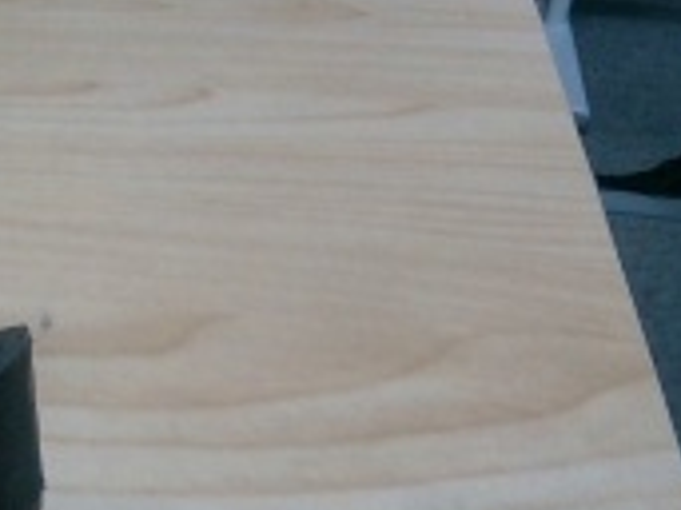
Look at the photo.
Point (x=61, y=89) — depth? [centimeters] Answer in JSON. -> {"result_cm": 25.7}
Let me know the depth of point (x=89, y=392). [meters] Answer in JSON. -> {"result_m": 0.165}
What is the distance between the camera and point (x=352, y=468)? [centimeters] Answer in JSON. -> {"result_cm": 15.6}
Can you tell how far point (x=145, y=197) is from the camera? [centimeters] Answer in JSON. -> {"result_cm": 21.8}
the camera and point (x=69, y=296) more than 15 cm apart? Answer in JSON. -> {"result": true}
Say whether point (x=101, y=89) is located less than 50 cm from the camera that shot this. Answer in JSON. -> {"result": true}
